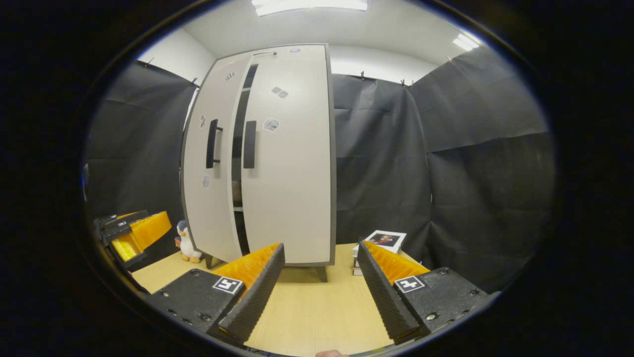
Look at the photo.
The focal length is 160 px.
Query: How much further from the lens than the surface at x=302, y=173 is the surface at x=428, y=157? A rough figure will do.
Result: 44 centimetres.
Query: Tell me how far it is between the surface at x=275, y=180 and the surface at x=299, y=228. A rough figure will do.
Result: 17 centimetres.
Query: Compared with the surface at x=436, y=116, is the surface at x=303, y=70 closer to the camera?
Result: Yep.
Query: please estimate depth for the surface at x=371, y=187
A rough figure will do.
Result: 96 centimetres.
Query: how far away is the surface at x=275, y=180 from the camera in this shot
A rough figure will do.
Result: 42 centimetres.
Query: Work out how far the surface at x=303, y=70 is from the surface at x=302, y=173. A rough figure will do.
Result: 40 centimetres.
